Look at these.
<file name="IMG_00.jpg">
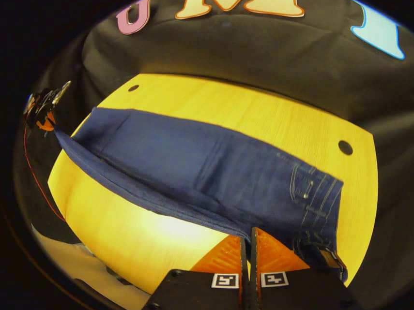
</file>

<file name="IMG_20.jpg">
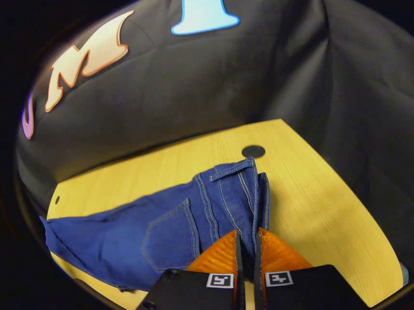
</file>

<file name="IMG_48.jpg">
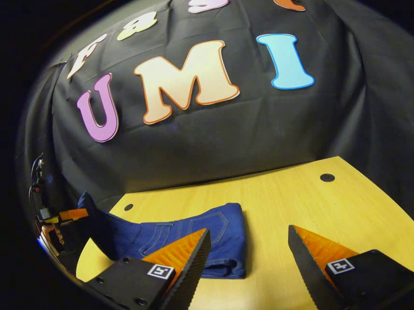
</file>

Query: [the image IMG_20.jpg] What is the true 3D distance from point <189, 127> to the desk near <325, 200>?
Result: ~38.0 cm
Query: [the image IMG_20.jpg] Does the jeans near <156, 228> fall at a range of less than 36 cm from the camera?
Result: Yes
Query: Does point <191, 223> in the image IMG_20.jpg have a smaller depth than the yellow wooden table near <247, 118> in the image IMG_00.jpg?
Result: Yes
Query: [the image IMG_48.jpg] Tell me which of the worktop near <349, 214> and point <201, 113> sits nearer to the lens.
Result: The worktop near <349, 214>
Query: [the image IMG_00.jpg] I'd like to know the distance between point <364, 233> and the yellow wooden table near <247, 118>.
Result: ~48.7 cm
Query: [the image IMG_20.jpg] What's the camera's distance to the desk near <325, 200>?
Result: ~18.8 cm
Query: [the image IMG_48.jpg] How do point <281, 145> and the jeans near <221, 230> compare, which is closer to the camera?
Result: The jeans near <221, 230>
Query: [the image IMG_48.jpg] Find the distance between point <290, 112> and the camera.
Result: ~47.7 cm
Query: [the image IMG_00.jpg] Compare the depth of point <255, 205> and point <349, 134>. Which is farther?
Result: Point <349, 134>
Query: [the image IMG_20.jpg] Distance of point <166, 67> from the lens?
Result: ~29.7 cm
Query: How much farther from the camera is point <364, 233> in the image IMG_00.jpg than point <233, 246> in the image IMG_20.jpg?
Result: 7.8 cm
